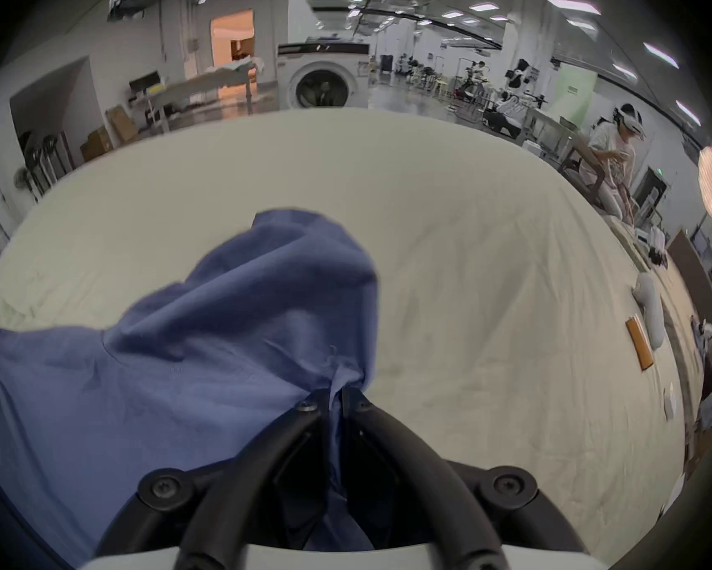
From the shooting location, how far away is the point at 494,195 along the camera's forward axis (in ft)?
0.84

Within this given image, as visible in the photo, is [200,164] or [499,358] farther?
[200,164]

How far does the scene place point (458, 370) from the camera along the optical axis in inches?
5.00

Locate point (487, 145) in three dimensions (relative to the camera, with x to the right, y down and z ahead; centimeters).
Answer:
(30.2, -31.4, 42.0)

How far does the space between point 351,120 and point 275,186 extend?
0.29 meters

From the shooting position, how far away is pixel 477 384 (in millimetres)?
122

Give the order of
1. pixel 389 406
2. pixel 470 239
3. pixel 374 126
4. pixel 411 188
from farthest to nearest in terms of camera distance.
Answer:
pixel 374 126 > pixel 411 188 > pixel 470 239 > pixel 389 406

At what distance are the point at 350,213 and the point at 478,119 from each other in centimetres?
536.2

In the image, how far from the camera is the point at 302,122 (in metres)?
0.37

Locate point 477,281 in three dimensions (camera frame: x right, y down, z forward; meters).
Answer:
(0.092, -0.003, 0.165)

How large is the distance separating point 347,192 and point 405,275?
0.11 meters

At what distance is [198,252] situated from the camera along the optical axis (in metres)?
0.16

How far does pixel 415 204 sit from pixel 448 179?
0.297 ft

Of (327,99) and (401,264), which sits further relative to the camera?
(327,99)

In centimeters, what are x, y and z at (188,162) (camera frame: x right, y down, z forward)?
(-25.2, -19.0, 26.6)

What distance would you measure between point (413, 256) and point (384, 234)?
30mm

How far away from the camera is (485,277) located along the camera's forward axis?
16.7cm

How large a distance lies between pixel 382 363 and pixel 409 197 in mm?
169

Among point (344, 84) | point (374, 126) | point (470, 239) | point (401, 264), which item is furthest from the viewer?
point (344, 84)

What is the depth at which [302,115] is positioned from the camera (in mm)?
407

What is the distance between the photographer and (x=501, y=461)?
94 millimetres

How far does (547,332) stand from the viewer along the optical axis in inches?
5.60

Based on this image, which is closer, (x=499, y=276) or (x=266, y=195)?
(x=499, y=276)
